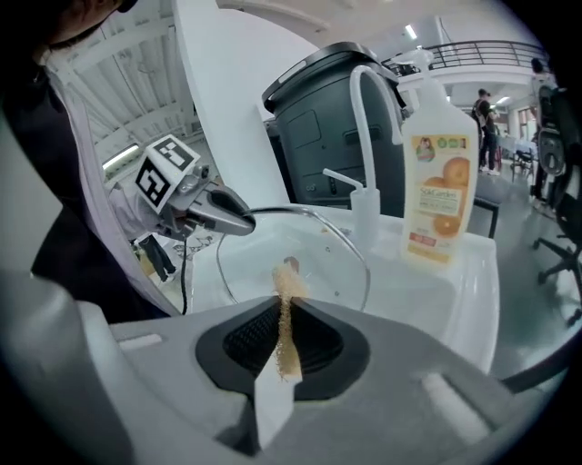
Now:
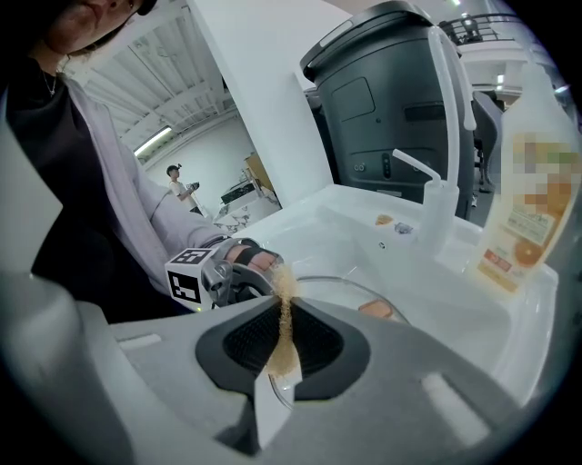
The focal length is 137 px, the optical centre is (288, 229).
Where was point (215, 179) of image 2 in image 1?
hidden
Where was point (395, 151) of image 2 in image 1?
[325, 170]
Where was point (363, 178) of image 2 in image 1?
[315, 197]
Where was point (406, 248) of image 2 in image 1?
[346, 247]
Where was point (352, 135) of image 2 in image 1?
[303, 160]
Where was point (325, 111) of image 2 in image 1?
[281, 139]
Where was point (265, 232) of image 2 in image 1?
[227, 250]
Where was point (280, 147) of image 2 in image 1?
[241, 171]
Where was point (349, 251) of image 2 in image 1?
[304, 258]
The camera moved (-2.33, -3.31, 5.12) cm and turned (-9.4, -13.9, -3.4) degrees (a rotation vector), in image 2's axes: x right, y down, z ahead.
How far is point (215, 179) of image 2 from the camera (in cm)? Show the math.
Same point in image 1: hidden, so can't triangulate
Depth ≈ 294.5 cm
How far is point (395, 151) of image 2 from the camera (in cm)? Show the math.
Same point in image 1: (325, 170)
Lens distortion: too large to triangulate
Depth ≈ 16.5 cm
